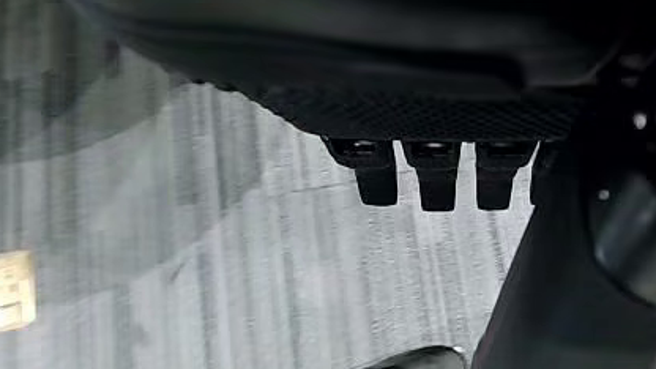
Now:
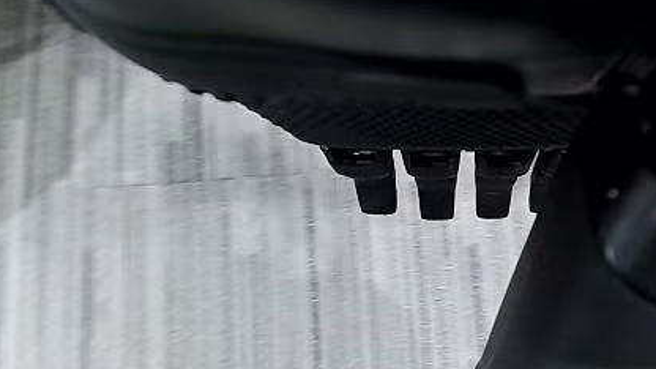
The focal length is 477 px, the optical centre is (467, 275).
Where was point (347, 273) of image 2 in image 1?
hidden
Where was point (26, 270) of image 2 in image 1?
[237, 275]
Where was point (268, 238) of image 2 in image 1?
[459, 223]
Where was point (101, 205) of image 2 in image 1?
[299, 208]
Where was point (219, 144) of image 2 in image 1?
hidden
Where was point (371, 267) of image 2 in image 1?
hidden
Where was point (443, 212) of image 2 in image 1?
on the gripper
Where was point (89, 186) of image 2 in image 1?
[285, 191]
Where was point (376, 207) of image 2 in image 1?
on the gripper
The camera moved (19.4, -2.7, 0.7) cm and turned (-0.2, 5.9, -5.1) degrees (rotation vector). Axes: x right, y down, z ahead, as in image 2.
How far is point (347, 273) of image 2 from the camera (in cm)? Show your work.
Match in image 1: hidden, so can't triangulate
Depth ≈ 62.9 cm
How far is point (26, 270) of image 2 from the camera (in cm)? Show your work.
Match in image 1: (237, 275)
Lens distortion: small
With the camera's turn undone = (237, 275) rotated by (0.2, -5.9, 5.1) degrees = (174, 249)
Disparity in x = 174 - 26 = 148 px
Pixels from centre = 174 - 467 = -293 px
Depth = (focal length * move right - pixels from centre * move ahead) / disparity = (477 * 19.4 - (-293) * 0.7) / 148 = (9253.8 - (-205.1)) / 148 = 9458.9 / 148 = 63.9 cm
